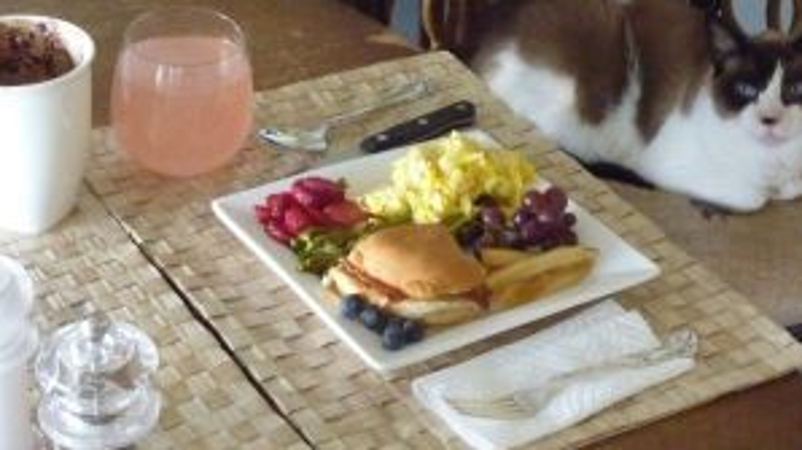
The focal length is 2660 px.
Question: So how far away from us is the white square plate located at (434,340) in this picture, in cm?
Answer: 151.4

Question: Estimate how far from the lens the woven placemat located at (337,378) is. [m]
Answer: 1.491

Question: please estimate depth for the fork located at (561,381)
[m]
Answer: 1.495

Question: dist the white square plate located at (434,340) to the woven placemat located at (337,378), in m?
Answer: 0.062

